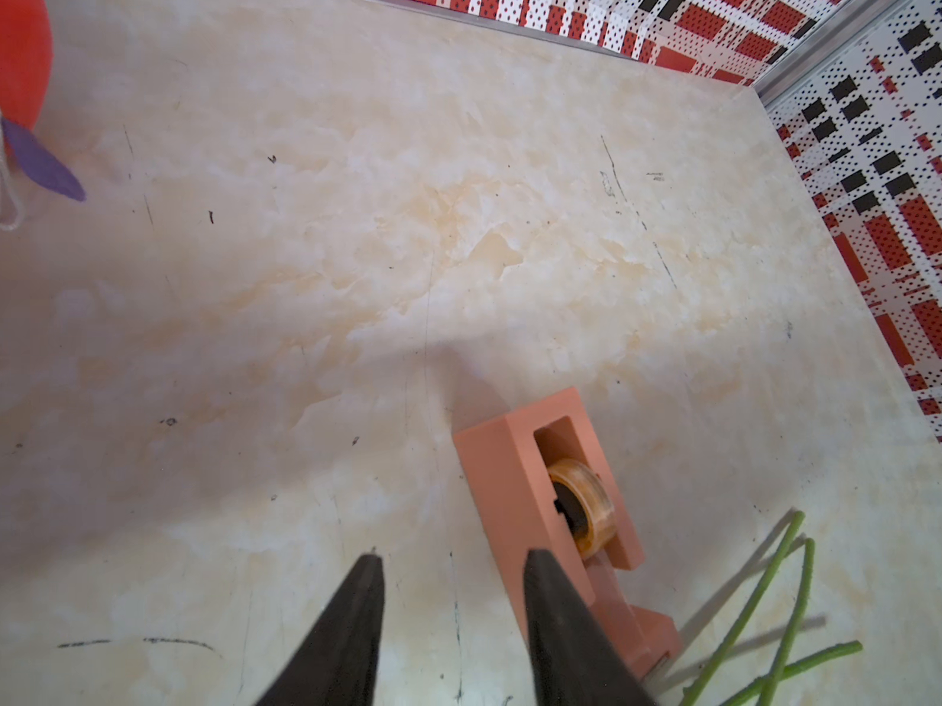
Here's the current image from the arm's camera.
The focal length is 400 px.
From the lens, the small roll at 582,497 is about 0.164 m away.
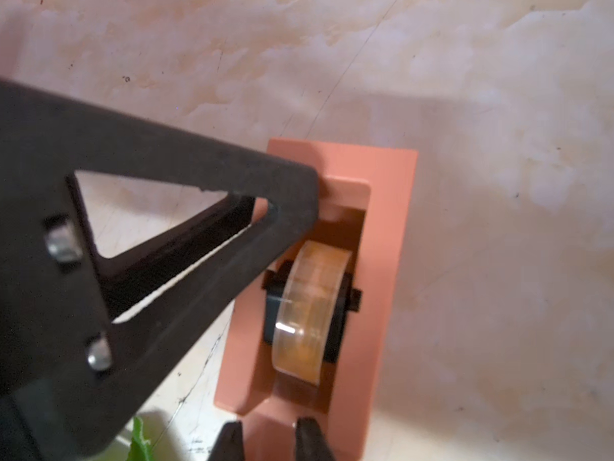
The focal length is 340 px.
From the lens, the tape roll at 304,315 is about 0.102 m away.
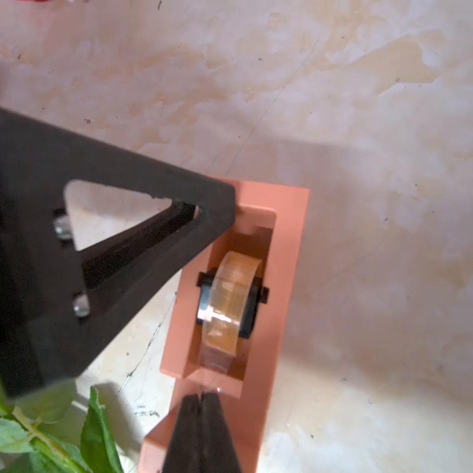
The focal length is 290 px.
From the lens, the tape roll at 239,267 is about 0.114 m away.
